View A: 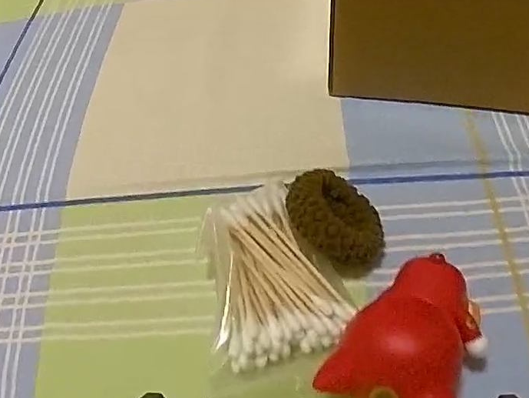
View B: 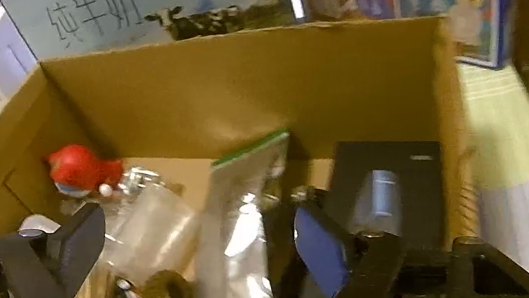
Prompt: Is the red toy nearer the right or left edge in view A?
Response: right

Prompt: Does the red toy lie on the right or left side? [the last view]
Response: left

